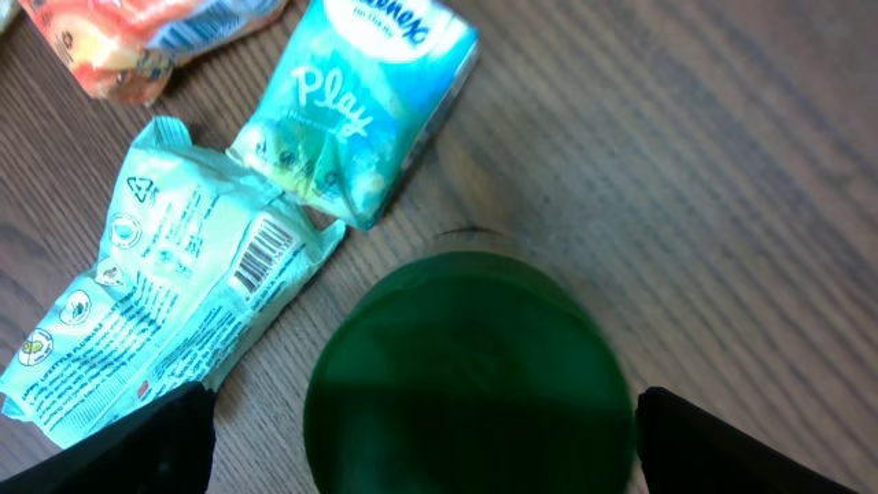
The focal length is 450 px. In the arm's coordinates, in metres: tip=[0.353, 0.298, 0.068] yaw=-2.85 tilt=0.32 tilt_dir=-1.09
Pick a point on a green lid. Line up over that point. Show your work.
Green lid: pixel (468, 400)
Spot straight below the gripper: (434, 408)
Gap right in the image: about 0.007 m
Gap up in the image: about 0.007 m
Image right, in the arm's axes = (cos(yaw), sin(yaw)) = (cos(-2.85), sin(-2.85)) = (-0.958, -0.287)
Image up, in the arm's axes = (-sin(yaw), cos(yaw)) = (0.287, -0.958)
Move = gap right * image right + gap up * image up = 0.007 * (-0.958, -0.287) + 0.007 * (0.287, -0.958) = (-0.005, -0.009) m
New position = tip + move = (0.353, 0.298) + (-0.005, -0.009) = (0.348, 0.289) m
Distance to move = sqrt((-0.005)^2 + (-0.009)^2) = 0.010 m
Lined up to begin with (within 0.02 m)? 0.010 < 0.02, so yes
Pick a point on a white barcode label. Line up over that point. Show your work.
White barcode label: pixel (272, 240)
Spot straight below the gripper: (434, 408)
Gap right in the image: about -0.059 m
Gap up in the image: about 0.029 m
Image right, in the arm's axes = (cos(yaw), sin(yaw)) = (cos(-2.85), sin(-2.85)) = (-0.958, -0.287)
Image up, in the arm's axes = (-sin(yaw), cos(yaw)) = (0.287, -0.958)
Move = gap right * image right + gap up * image up = -0.059 * (-0.958, -0.287) + 0.029 * (0.287, -0.958) = (0.065, -0.011) m
New position = tip + move = (0.353, 0.298) + (0.065, -0.011) = (0.418, 0.287) m
Distance to move = sqrt(0.065^2 + (-0.011)^2) = 0.066 m
Lined up to begin with (within 0.02 m)? 0.066 >= 0.02, so no
